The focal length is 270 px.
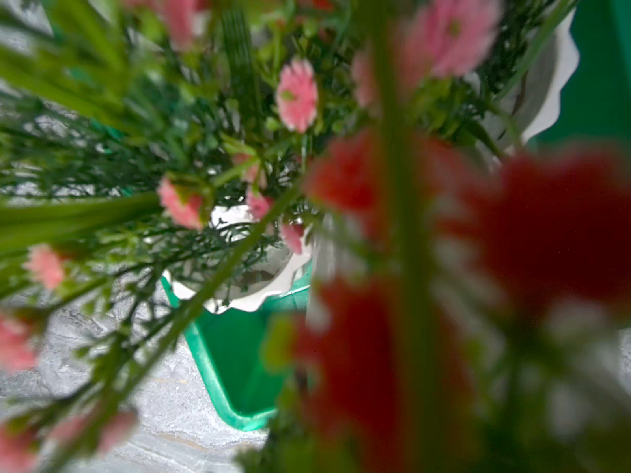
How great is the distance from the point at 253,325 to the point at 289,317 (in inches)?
6.64

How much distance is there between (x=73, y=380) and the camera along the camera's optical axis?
0.25 meters

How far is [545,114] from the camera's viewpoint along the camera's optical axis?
94 millimetres

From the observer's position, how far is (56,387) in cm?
25.5

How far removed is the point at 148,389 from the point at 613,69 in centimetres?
36.0

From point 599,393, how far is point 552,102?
10.1cm

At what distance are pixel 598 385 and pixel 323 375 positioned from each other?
0.04 meters

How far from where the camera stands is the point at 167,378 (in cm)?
23.5

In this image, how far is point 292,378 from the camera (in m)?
0.04

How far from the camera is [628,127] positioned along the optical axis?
0.11 m

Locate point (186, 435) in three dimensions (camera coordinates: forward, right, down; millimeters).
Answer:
(241, -113, 164)

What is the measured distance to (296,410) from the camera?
0.119 ft

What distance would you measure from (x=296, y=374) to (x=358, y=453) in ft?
0.04

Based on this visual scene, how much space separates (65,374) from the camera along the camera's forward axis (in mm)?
251

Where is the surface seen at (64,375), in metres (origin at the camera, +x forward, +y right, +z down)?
(0.252, -0.227, 0.118)

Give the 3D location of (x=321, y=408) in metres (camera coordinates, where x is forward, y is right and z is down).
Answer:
(0.034, 0.001, 0.020)

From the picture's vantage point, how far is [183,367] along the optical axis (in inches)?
9.09
